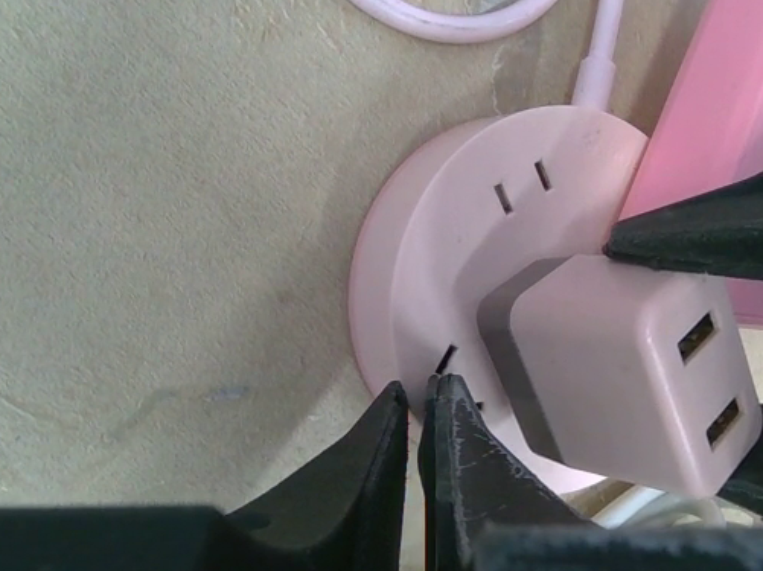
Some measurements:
Which direction, right or left, would a camera pan that heads away from the round pink socket hub?
left
Dragging the round pink socket hub to the right in the image: toward the centre or away from the centre?
away from the centre
